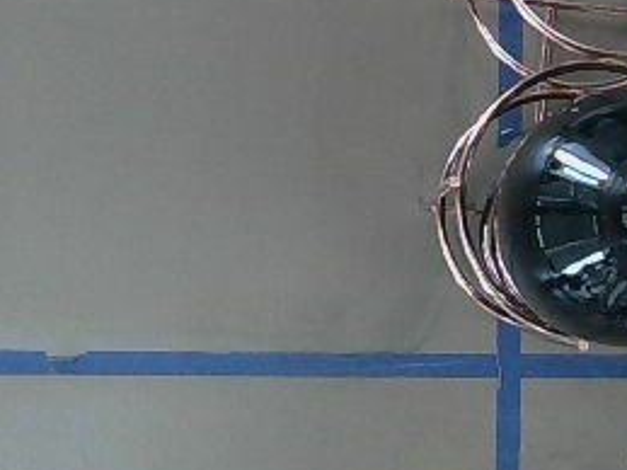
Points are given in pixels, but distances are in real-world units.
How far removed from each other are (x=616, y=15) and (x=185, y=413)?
0.242m

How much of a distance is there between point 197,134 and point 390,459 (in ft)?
0.511

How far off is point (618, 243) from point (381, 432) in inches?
8.39

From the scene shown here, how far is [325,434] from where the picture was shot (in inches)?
18.10

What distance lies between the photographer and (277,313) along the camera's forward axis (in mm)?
462

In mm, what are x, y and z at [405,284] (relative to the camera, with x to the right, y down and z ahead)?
(38, 21, 460)

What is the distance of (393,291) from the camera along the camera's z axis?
1.510ft

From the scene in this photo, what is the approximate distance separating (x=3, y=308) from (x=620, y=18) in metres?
0.281

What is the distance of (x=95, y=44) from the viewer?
0.466 m

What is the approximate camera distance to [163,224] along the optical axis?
464mm

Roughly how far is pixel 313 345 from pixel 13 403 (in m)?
0.126

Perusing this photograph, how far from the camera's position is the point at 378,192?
0.461m

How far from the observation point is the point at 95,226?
0.464 meters

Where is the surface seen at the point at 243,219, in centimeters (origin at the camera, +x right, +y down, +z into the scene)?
(-2.9, -0.6, 46.3)

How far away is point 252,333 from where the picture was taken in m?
0.462

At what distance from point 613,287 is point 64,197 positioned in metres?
0.254

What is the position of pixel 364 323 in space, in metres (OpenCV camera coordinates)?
(0.021, 0.037, 0.460)

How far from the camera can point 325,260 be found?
461 mm
